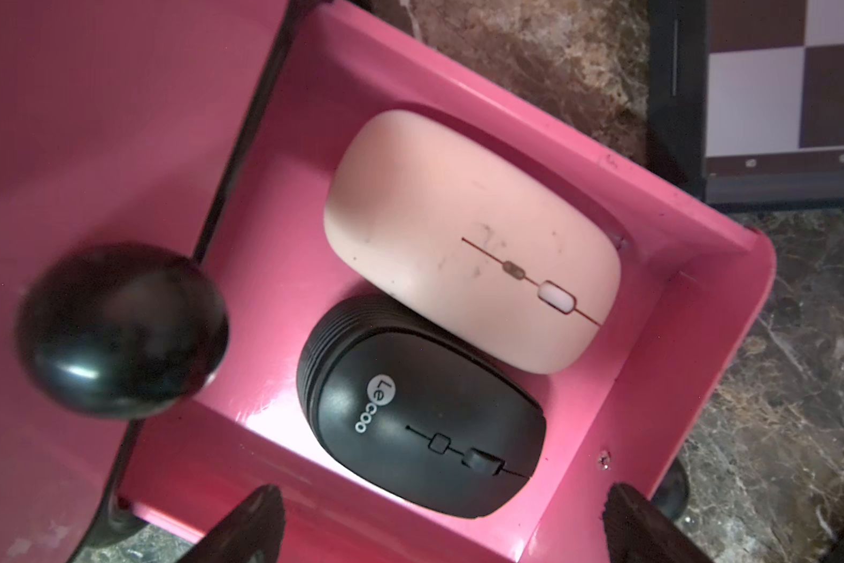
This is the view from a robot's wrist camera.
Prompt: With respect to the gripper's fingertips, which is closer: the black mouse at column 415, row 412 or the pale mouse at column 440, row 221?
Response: The black mouse.

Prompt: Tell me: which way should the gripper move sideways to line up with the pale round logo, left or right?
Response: Left.

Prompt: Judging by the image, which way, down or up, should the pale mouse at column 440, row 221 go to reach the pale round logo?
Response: Down.

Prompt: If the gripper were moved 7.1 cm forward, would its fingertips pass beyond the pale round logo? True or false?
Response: True.

